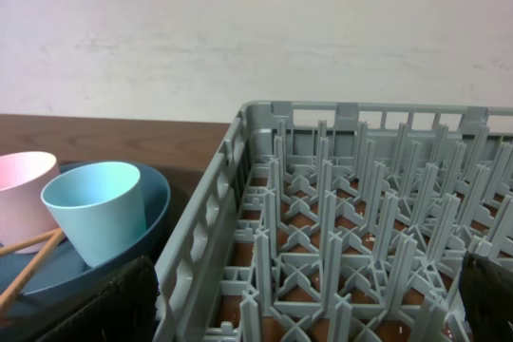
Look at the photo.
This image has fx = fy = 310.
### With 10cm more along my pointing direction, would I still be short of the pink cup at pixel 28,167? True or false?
true

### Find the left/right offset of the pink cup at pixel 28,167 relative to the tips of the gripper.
left 11.0in

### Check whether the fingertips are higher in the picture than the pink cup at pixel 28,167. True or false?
false

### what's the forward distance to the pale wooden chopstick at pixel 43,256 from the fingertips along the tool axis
4.9in

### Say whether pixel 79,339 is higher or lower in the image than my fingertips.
lower

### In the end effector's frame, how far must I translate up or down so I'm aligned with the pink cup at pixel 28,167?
down 2.2in

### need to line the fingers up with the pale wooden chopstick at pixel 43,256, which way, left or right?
left

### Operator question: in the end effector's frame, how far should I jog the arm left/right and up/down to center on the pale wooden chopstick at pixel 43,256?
left 8.3in, down 3.8in

